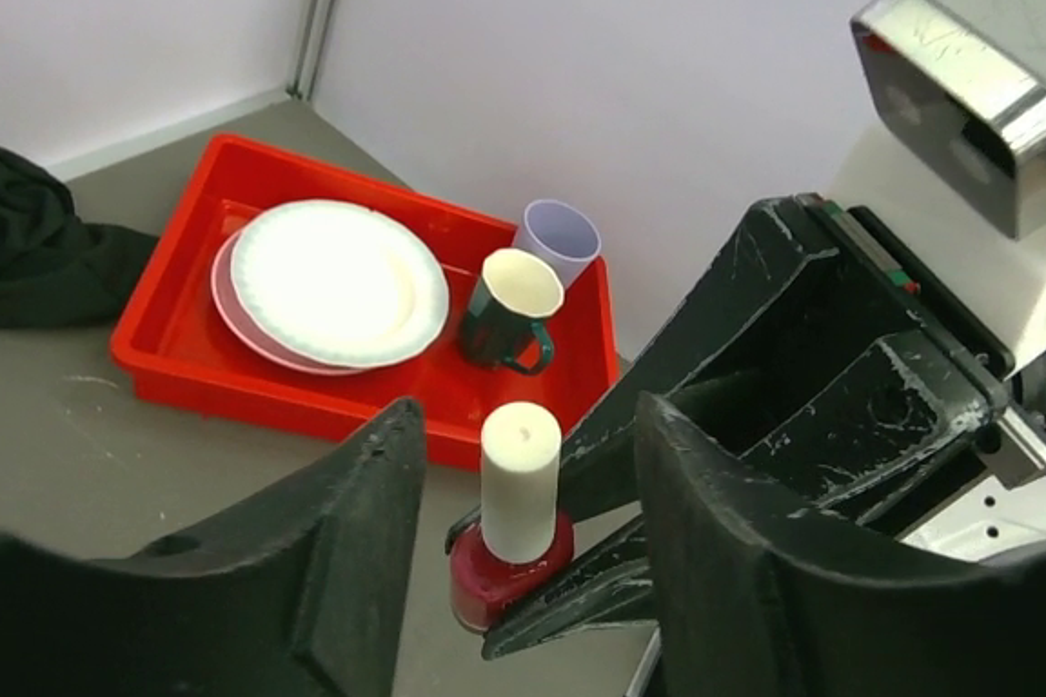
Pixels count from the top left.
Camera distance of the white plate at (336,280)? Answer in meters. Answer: 0.700 m
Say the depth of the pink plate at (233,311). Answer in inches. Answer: 24.7 in
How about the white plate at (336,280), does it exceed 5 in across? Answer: Yes
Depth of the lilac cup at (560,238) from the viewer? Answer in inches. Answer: 30.3 in
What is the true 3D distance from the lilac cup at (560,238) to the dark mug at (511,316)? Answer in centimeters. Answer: 14.2 cm
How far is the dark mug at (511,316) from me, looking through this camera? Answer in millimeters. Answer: 669 mm
